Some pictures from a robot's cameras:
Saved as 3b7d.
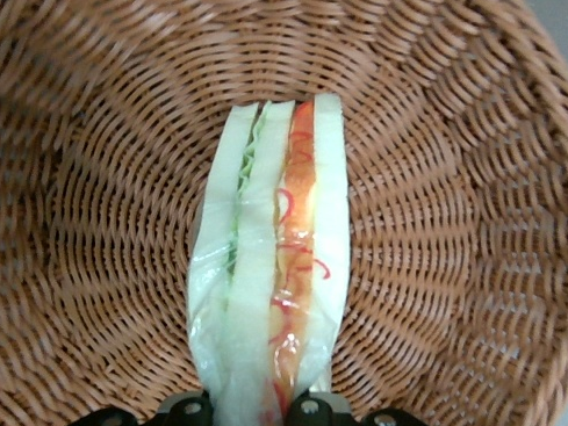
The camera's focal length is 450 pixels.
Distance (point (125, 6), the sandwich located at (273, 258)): 0.135 m
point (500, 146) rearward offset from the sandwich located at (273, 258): 0.062 m
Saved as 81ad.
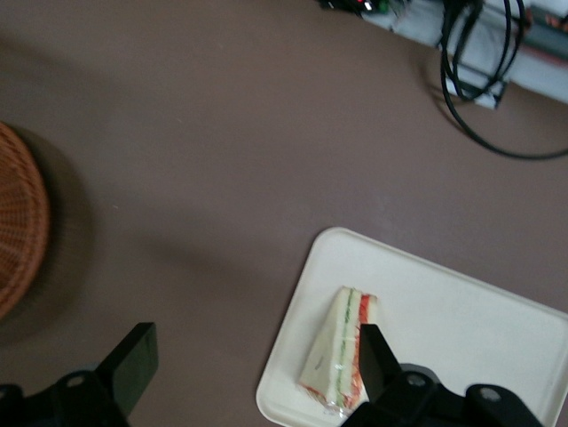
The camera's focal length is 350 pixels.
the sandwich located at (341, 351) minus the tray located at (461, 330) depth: -0.071 m
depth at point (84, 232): 0.448 m
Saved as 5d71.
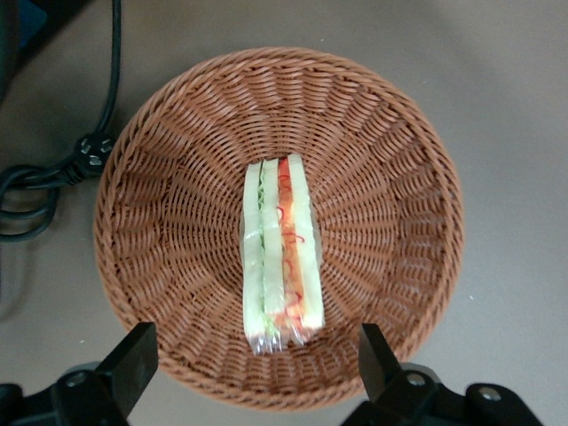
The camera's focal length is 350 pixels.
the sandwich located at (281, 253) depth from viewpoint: 0.228 m
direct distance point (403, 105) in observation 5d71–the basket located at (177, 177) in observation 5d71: 0.196 m
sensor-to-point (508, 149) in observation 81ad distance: 0.457 m
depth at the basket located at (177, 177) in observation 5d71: 0.304 m
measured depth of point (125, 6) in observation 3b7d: 0.198 m
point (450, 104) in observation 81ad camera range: 0.443 m
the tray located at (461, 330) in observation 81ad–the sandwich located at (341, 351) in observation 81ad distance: 0.184 m
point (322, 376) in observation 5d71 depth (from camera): 0.295 m
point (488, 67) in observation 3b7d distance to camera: 0.188 m
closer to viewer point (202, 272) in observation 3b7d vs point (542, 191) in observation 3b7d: Point (202, 272) in observation 3b7d
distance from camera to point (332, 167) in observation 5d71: 0.305 m
